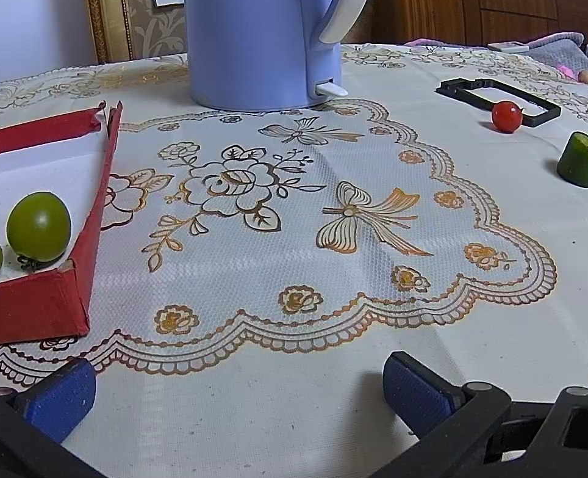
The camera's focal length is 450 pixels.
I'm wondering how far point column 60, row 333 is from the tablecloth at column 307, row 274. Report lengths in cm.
10.9
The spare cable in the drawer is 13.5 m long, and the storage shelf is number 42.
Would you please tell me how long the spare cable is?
The spare cable is 13.5 m long.
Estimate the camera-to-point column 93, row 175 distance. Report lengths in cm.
27.7
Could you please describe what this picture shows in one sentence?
Two dark blue gripper fingertips reach over a table with a patterned white cloth, on which there are a light blue kettle, a red-edged box holding a green tomato-like fruit, a small red round item by a black frame, and a green object at the right edge.
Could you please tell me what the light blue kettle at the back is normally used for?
It is normally used for boiling water.
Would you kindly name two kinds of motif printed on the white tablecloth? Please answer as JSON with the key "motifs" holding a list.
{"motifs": ["flowers", "bows"]}
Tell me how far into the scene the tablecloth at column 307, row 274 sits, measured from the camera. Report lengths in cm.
20.3
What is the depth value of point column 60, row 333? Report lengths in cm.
16.5
